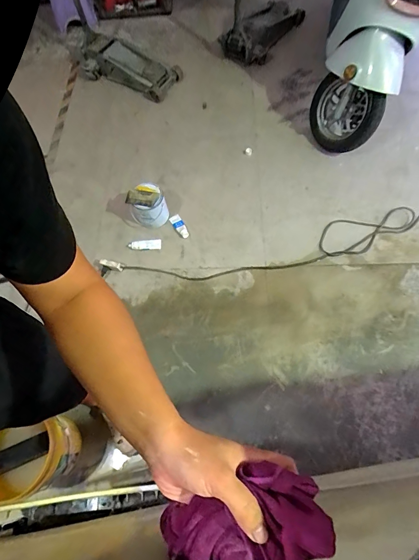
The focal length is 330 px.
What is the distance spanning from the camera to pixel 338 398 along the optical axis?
1183 mm

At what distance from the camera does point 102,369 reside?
1.190 ft

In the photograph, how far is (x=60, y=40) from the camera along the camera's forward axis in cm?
175.3

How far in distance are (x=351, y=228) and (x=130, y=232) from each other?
3.107 feet

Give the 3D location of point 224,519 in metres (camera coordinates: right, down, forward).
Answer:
(0.015, 0.227, 0.313)

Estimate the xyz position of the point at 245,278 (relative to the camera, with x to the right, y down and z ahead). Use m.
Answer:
(0.149, -0.005, 1.352)

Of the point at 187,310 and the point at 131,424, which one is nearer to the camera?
the point at 131,424

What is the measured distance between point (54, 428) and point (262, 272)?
35.93 inches

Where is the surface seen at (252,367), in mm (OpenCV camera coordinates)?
(163, 329, 1248)

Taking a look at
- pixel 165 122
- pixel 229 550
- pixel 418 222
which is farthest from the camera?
pixel 165 122

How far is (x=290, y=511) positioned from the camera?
0.29 metres

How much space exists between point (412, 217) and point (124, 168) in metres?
1.31

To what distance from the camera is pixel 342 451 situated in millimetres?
1097

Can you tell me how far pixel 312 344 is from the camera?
1.26 meters

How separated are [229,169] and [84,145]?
760mm

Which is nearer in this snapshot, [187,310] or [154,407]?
[154,407]

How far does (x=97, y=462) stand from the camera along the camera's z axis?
1148mm

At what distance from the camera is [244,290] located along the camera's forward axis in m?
1.34

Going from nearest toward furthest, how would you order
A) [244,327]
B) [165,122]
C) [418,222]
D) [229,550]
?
[229,550], [244,327], [418,222], [165,122]

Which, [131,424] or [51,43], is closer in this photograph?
[131,424]

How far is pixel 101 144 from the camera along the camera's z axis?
165.9cm

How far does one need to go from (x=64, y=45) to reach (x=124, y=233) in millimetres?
1141

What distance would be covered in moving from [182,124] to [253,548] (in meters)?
1.68
